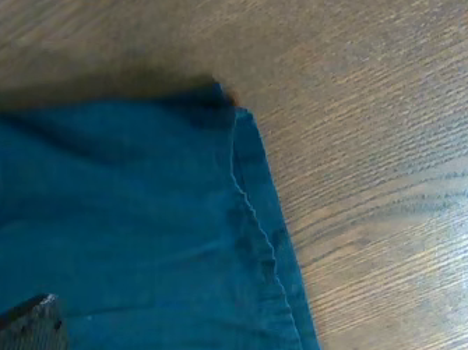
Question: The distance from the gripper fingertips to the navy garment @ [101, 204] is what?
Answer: 7.5 inches.

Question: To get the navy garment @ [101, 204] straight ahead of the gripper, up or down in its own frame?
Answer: Down.

